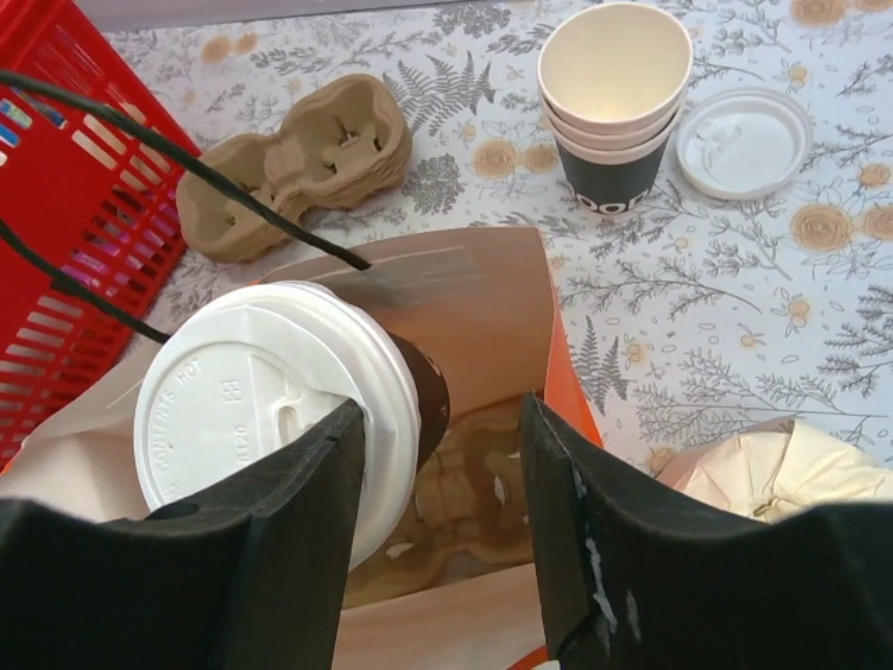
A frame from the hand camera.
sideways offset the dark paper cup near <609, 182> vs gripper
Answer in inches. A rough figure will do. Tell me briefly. From here, 4 in to the right.
